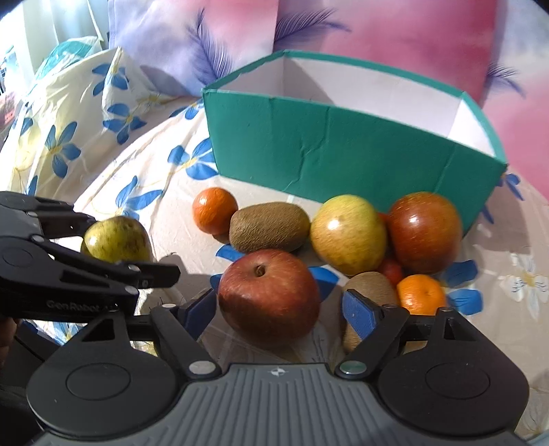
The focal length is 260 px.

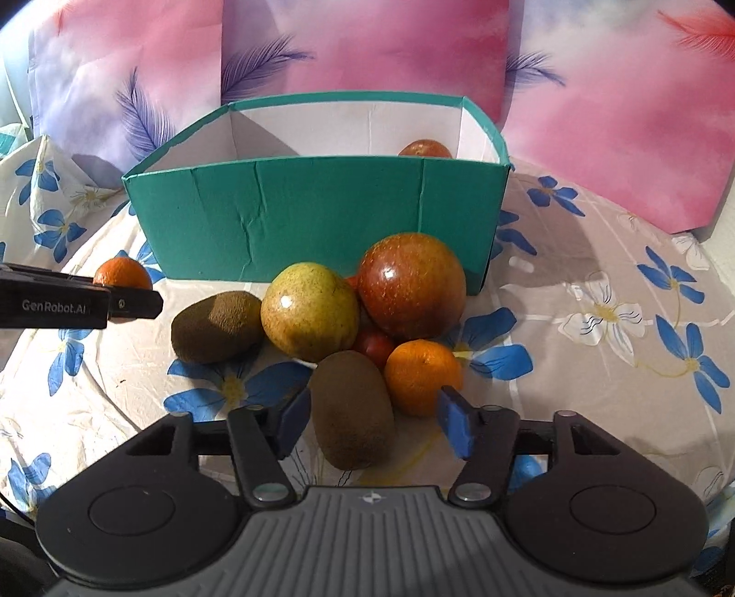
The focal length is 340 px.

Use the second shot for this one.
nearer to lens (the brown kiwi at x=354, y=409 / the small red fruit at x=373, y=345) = brown kiwi
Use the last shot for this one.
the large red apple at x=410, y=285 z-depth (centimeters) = 18.5
